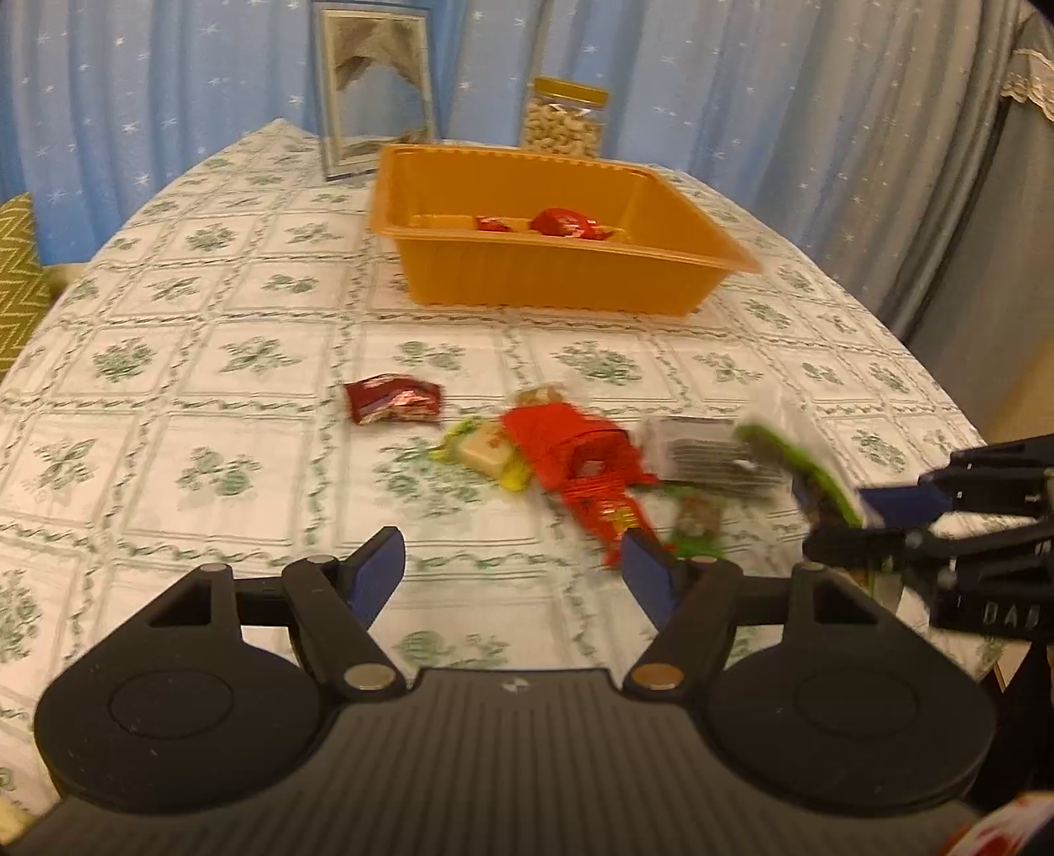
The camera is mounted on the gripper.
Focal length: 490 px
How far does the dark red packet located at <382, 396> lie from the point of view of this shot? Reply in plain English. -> By my estimate, the dark red packet located at <382, 396> is 22.9 cm from the camera.
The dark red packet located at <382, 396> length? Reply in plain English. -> The longest measurement of the dark red packet located at <382, 396> is around 4.6 cm.
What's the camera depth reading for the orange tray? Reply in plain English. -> Measured from the camera, the orange tray is 29.2 cm away.
